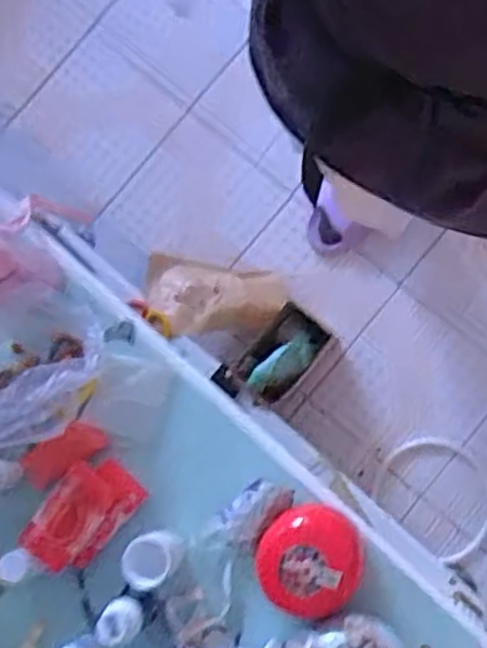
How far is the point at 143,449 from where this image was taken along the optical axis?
103.8 centimetres

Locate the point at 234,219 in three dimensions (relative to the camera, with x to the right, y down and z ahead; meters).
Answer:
(-0.011, -0.216, 1.503)

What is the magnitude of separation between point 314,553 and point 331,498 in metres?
0.106

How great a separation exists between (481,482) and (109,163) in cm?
100.0

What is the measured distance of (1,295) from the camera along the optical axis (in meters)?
1.023

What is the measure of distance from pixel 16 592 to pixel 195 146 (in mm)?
917

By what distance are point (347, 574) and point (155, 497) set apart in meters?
0.288

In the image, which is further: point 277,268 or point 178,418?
point 277,268

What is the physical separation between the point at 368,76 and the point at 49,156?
1287 mm

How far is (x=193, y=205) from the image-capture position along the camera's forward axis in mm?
1536

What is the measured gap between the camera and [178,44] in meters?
1.578

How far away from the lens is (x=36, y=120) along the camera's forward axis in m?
1.609

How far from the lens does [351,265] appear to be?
1.419m

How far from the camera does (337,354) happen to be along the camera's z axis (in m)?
1.412

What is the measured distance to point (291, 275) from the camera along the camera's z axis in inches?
56.46

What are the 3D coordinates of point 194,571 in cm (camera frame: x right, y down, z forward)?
(-6.1, 33.5, 101.5)

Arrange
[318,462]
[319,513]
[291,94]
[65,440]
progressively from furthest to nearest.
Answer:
[318,462]
[65,440]
[319,513]
[291,94]

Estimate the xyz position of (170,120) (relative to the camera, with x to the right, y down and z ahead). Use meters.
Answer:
(-0.145, -0.430, 1.562)

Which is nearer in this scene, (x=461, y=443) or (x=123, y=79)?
(x=461, y=443)

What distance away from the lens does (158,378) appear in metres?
1.065

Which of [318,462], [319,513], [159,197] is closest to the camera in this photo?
[319,513]

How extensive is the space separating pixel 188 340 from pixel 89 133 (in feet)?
1.822

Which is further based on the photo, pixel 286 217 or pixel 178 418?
pixel 286 217
